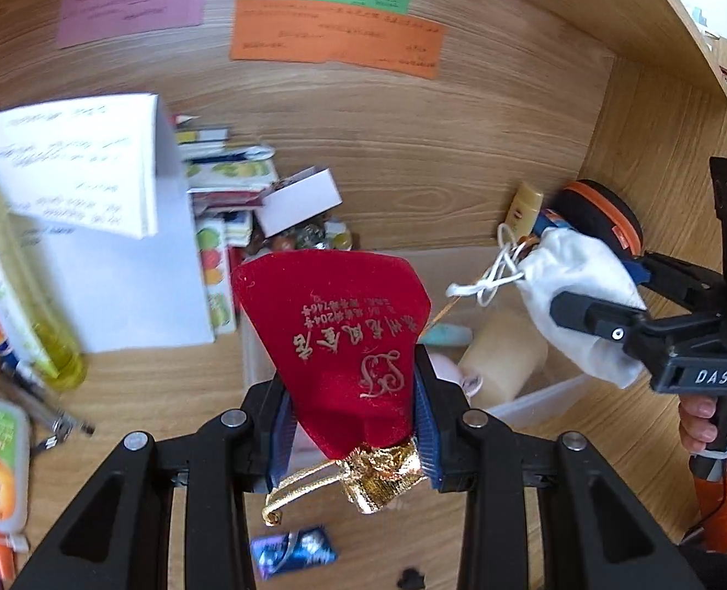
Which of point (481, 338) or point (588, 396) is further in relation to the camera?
point (588, 396)

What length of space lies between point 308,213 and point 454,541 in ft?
0.927

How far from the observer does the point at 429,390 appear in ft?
0.303

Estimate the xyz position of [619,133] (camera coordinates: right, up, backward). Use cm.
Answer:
(39.6, 23.7, -36.0)

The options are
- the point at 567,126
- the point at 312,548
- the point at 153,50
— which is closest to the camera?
the point at 312,548

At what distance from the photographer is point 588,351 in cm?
14.5

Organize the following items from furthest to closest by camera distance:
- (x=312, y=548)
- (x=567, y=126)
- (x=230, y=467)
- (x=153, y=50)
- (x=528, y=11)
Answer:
(x=567, y=126) > (x=528, y=11) > (x=153, y=50) > (x=312, y=548) > (x=230, y=467)

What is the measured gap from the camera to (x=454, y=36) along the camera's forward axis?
268mm

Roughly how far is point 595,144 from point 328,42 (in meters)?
0.442

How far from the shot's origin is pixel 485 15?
254 mm

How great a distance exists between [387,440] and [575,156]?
1.787ft

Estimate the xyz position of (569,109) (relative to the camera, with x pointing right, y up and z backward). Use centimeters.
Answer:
(30.6, 26.4, -37.0)

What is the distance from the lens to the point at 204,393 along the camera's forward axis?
23.5 cm

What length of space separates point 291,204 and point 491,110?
0.897 feet

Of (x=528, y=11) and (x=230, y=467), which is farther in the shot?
(x=528, y=11)

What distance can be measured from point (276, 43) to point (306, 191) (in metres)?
0.145

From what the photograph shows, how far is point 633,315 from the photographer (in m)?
0.120

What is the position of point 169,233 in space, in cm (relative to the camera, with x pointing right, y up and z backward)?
(-12.9, 3.9, -19.4)

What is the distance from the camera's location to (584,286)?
13.6cm

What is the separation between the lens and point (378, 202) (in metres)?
0.385

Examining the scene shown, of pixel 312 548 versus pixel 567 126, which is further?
pixel 567 126

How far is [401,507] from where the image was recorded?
7.64 inches

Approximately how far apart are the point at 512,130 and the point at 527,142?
0.037 metres
